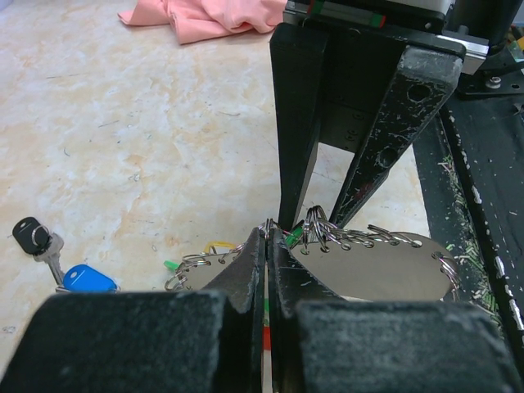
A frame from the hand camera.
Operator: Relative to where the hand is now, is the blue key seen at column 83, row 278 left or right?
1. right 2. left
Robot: 2. left
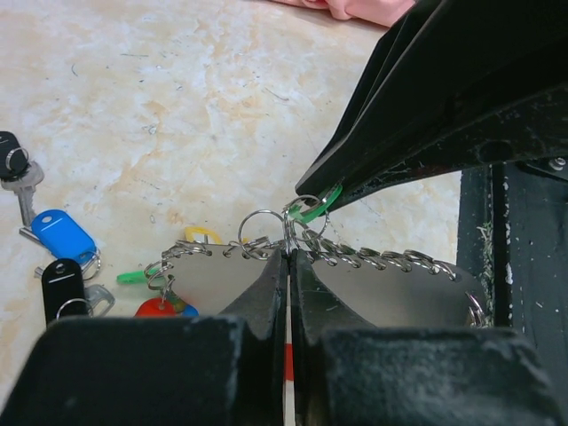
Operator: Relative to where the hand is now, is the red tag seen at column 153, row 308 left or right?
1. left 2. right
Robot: 1. left
